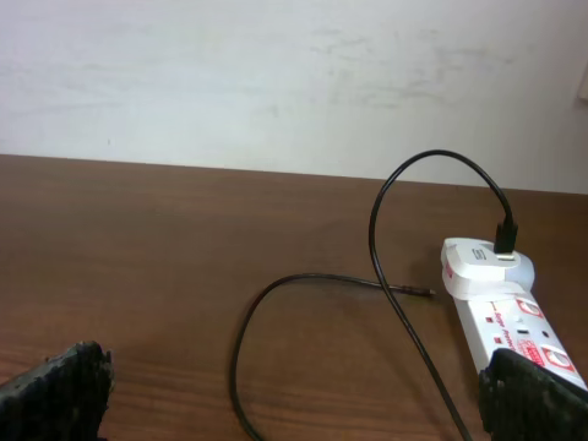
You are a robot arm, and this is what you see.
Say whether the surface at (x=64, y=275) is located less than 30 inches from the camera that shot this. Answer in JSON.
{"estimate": true}
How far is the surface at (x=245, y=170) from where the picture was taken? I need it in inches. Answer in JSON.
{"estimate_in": 24.9}
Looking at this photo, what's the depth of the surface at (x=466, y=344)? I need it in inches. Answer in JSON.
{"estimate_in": 12.9}
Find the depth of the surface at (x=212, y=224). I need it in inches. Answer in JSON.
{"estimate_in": 19.1}
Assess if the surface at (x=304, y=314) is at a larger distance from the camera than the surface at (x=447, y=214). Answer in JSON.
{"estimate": false}
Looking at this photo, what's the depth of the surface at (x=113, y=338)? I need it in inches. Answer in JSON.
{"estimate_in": 12.7}
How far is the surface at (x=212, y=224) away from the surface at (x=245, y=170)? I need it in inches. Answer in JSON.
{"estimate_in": 6.7}
